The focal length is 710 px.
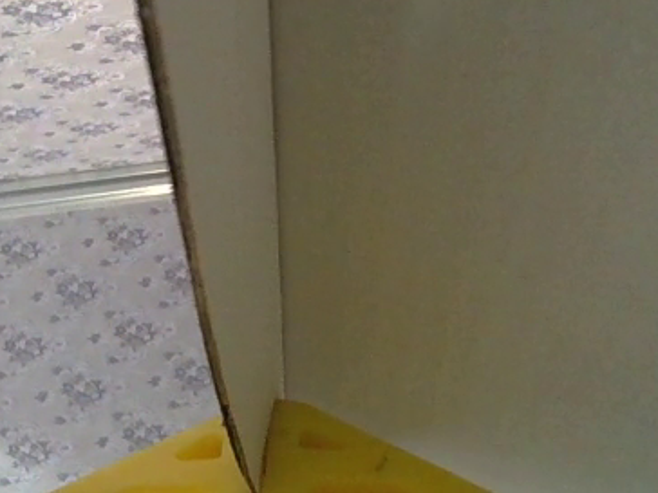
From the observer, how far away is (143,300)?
0.84 metres

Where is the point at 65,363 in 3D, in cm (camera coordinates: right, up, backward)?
(-30.6, -13.7, -80.8)

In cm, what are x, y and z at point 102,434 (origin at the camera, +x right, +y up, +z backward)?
(-25.7, -21.2, -79.8)

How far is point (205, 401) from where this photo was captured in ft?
2.69

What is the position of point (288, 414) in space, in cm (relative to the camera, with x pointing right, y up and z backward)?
(-0.5, -2.1, -9.0)

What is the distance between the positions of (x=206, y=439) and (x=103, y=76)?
57.8 cm

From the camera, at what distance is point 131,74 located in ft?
2.00

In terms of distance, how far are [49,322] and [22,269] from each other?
7.3 cm

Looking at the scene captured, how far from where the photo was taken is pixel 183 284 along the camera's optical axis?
0.85m

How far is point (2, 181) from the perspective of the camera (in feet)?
2.64

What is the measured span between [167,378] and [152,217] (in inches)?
7.65

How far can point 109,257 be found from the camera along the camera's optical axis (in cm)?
84.1

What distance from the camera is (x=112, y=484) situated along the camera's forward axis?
0.07 m

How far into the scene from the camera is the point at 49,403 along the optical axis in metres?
0.80

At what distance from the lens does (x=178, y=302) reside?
2.758ft
